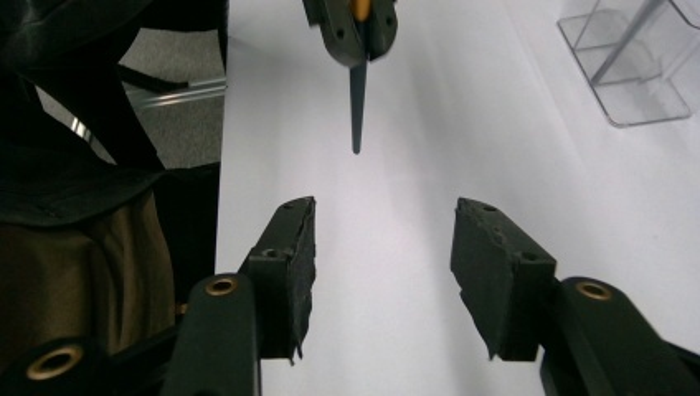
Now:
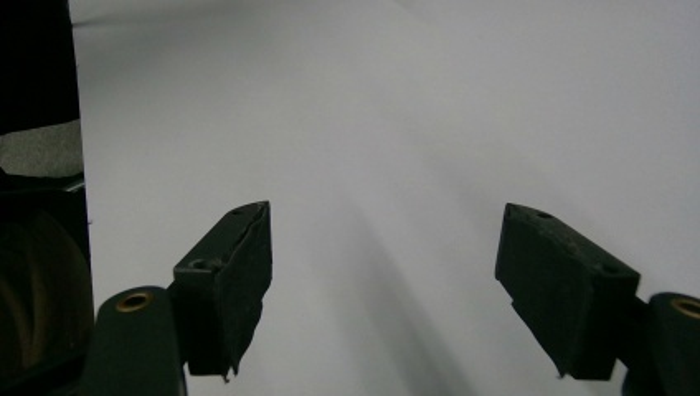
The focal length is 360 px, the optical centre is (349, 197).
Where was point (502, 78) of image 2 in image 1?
[659, 316]
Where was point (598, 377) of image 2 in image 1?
on the gripper
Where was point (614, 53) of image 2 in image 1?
out of view
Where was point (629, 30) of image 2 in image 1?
out of view
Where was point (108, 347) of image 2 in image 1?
on the gripper
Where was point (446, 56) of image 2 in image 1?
[603, 252]
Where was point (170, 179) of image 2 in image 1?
hidden
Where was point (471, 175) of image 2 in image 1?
out of view
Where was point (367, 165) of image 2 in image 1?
[477, 362]
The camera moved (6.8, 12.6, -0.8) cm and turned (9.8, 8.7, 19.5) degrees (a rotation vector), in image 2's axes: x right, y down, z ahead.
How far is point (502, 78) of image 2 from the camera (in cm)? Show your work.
Match in image 1: (659, 316)
Lens distortion: small
Without the rotation = (659, 316) rotated by (-9.8, -8.7, -19.5) degrees = (615, 272)
Disparity in y = 272 - 78 = 194 px
Pixels from centre = 272 - 197 = 75 px
Depth = (focal length * move down - pixels from centre * move ahead) / disparity = (360 * 12.6 - 75 * (-0.8)) / 194 = (4536 - (-60)) / 194 = 4596 / 194 = 23.7 cm
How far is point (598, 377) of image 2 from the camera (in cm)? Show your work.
Match in image 1: it moves with the camera, so can't triangulate
Estimated depth ~ 7.1 cm
